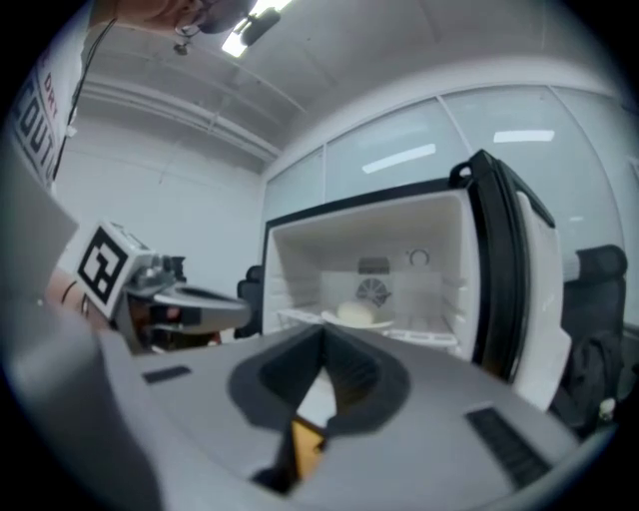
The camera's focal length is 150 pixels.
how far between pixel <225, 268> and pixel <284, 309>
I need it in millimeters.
Around 1667 mm.
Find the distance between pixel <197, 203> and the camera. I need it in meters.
Around 1.395 m.
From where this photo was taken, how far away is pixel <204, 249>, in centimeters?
Around 144.7 cm.
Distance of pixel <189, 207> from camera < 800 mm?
No.
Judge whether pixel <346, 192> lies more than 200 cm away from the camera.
No.
